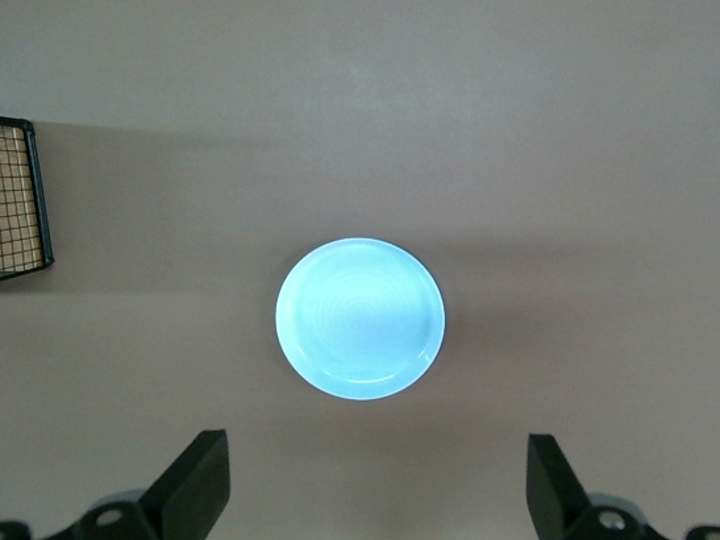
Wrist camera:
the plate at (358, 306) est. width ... 19.1 centimetres
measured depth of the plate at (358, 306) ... 58.1 centimetres
